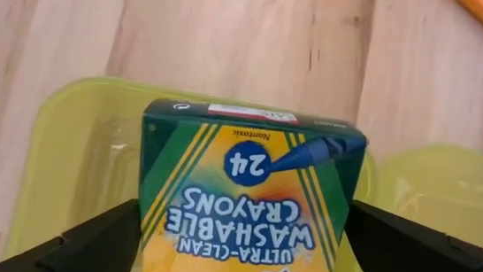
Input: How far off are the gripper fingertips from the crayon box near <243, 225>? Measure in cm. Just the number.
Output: 0.9
